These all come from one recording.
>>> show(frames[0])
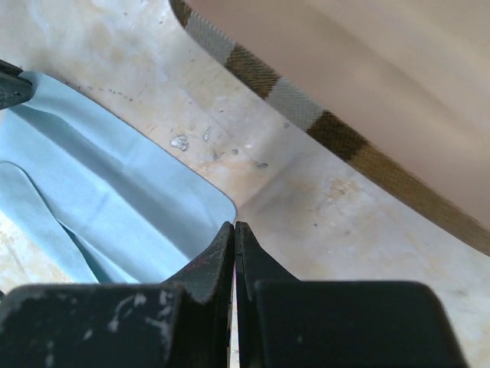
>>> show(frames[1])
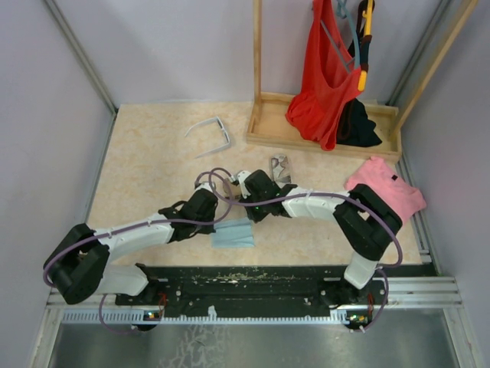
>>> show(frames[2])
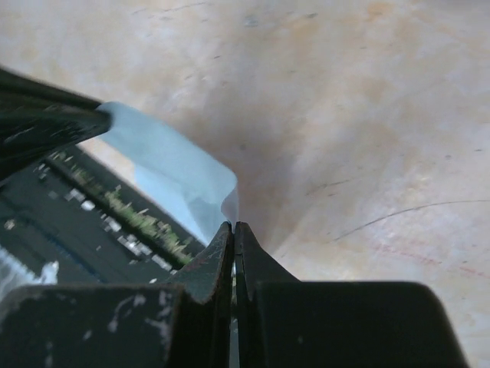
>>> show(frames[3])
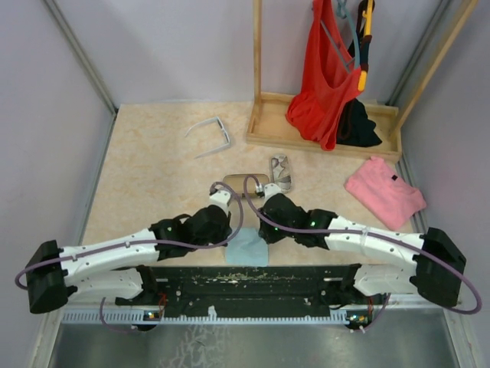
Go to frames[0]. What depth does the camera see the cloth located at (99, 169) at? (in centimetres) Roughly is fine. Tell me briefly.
The camera is 16 centimeters from the cloth located at (99, 169).
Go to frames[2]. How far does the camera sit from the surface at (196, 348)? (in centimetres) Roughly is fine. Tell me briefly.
Depth: 4 centimeters.
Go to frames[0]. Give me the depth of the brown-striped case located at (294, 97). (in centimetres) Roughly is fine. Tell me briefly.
I'd estimate 9 centimeters.
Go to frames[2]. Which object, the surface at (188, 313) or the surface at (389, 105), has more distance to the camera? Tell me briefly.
Looks like the surface at (389, 105).
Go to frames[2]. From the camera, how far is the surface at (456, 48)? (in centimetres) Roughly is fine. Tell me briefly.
That's 18 centimeters.
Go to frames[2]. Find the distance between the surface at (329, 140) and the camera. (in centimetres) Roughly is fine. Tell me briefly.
Estimated at 21 centimeters.
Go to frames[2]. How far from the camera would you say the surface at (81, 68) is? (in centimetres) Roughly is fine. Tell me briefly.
26 centimeters.
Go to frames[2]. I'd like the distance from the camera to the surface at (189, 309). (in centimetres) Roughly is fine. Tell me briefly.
The camera is 3 centimeters from the surface at (189, 309).
